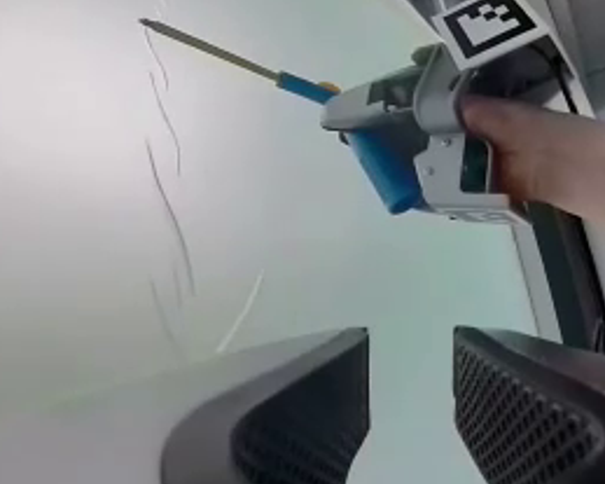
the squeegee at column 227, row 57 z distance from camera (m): 0.296
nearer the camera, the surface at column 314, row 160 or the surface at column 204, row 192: surface at column 204, row 192
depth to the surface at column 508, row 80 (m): 0.209
